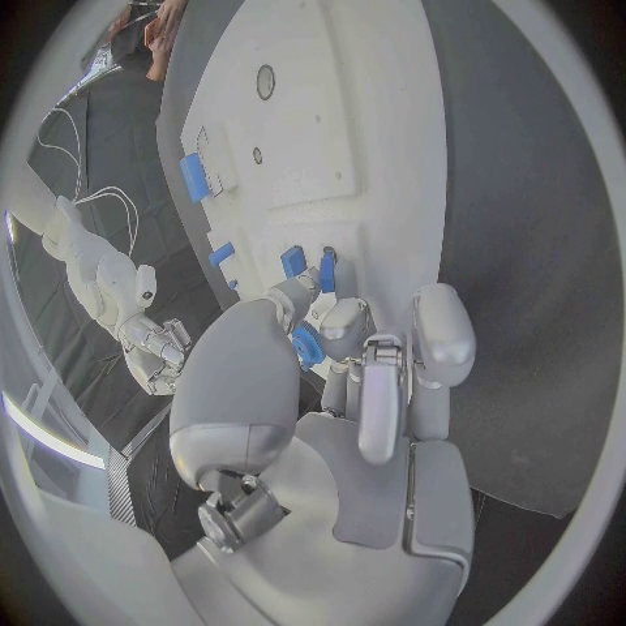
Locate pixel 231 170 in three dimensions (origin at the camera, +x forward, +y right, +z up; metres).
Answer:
(0.162, -0.095, 0.130)

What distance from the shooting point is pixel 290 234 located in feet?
0.511

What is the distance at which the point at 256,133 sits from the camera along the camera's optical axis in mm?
116

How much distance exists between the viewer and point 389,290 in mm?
119

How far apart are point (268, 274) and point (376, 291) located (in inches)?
5.73

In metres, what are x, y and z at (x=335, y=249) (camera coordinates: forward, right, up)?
(0.128, 0.015, 0.039)

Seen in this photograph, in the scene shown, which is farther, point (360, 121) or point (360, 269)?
point (360, 269)

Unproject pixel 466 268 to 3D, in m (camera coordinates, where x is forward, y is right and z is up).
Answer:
(0.078, 0.085, 0.021)

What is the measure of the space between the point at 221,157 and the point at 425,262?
8.26 inches

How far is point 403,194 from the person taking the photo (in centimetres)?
8.2

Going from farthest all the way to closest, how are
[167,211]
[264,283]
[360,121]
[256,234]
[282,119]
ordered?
[167,211]
[264,283]
[256,234]
[282,119]
[360,121]

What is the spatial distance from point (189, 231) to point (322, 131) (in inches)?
23.99

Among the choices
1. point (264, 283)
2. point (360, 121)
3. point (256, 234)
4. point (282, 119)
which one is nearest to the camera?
point (360, 121)

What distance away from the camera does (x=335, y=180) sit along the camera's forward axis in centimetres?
9.9

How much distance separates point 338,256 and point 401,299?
52mm

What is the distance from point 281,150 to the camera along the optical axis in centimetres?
11.1

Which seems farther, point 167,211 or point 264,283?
point 167,211

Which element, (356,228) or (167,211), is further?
(167,211)

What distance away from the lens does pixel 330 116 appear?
78 mm

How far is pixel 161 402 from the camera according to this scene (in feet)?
2.961

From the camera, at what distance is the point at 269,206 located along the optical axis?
15.1cm

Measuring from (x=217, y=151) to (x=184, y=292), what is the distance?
1.259 m

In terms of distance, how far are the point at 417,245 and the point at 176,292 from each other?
4.623 feet
